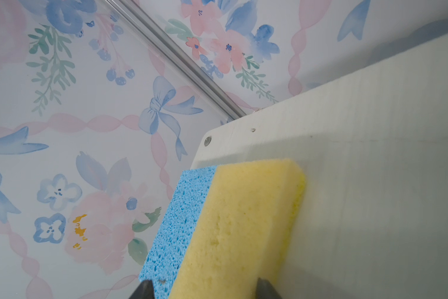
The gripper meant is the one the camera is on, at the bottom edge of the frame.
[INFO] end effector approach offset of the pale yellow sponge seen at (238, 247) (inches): 0.9
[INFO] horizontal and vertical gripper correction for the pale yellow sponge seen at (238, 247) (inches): 0.8 right, then 0.1 up
